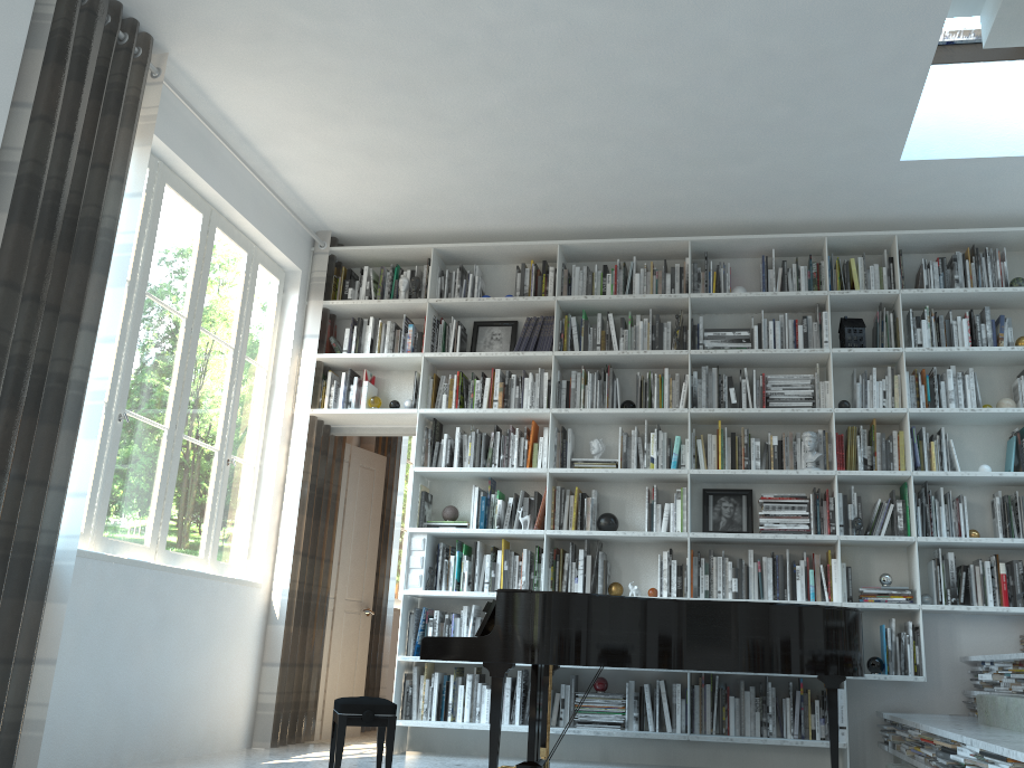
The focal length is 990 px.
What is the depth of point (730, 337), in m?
6.231
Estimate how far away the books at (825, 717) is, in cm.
548.7
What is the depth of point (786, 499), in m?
5.871
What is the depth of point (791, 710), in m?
5.511
